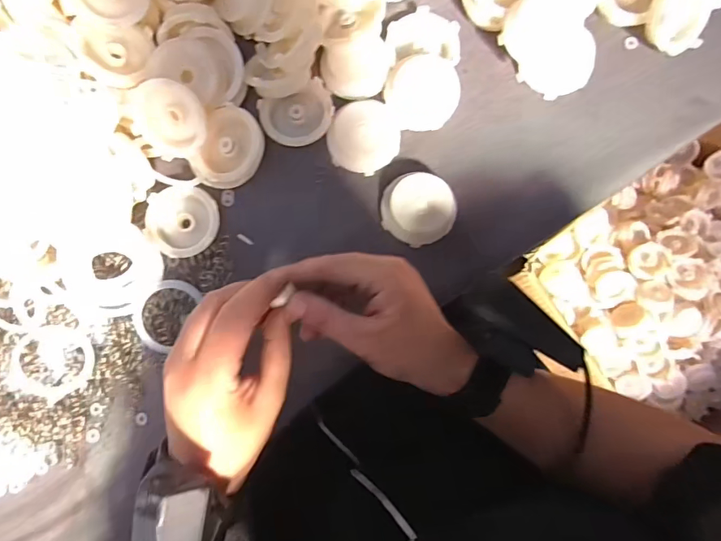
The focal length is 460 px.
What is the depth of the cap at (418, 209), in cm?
34.1
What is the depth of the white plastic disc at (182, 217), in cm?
34.7
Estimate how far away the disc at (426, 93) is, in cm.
35.0
